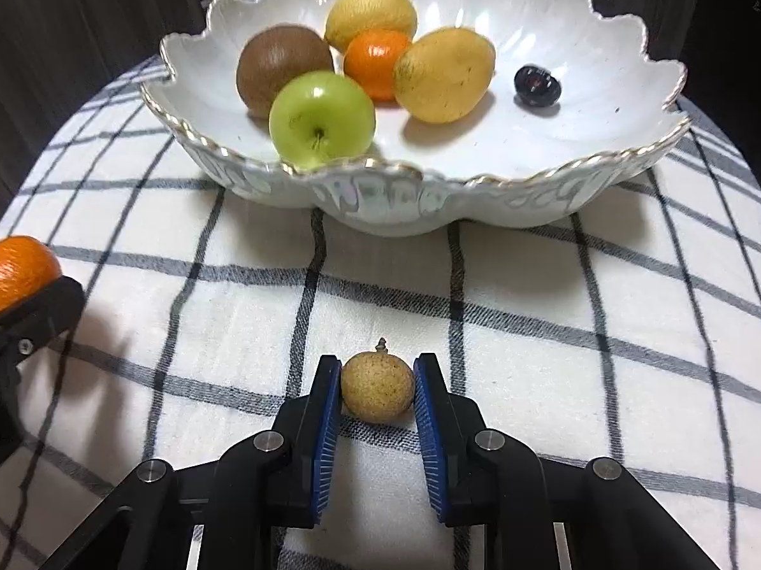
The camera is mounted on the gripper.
Relative to the lemon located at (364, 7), the small brown fruit located at (375, 377) in camera depth is closer.
The horizontal direction the white scalloped bowl located at (510, 165) must move in the image to reach the apple is left.
Left/right direction to push the lemon to the white scalloped bowl located at (510, 165): right.
The vertical direction in the picture that takes the small brown fruit located at (375, 377) to the lemon is up.
The small brown fruit located at (375, 377) lies, in relation to the white scalloped bowl located at (510, 165), on the left side of it in the image.
The vertical direction in the picture that takes the small brown fruit located at (375, 377) to the white scalloped bowl located at (510, 165) is up.
With the white scalloped bowl located at (510, 165) as reference, camera depth of the small brown fruit located at (375, 377): closer.
